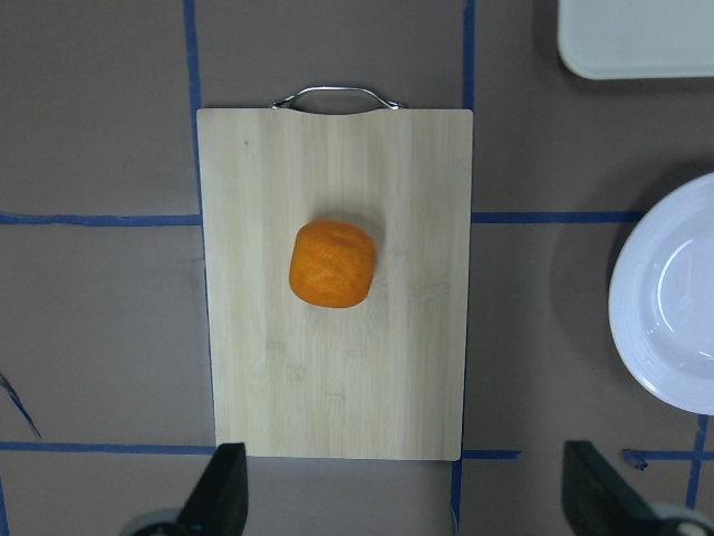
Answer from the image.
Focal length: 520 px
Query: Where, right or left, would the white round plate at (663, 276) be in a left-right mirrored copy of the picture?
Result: left
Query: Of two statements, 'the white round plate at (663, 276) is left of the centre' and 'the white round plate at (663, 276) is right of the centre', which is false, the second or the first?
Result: the first
